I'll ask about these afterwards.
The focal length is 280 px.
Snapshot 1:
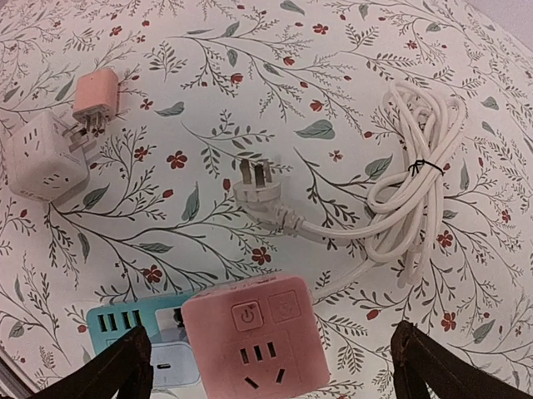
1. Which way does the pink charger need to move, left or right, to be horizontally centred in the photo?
Right
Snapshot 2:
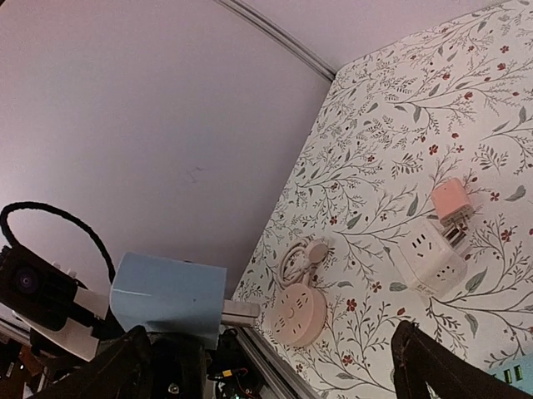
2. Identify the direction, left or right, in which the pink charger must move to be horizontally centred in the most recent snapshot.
Left
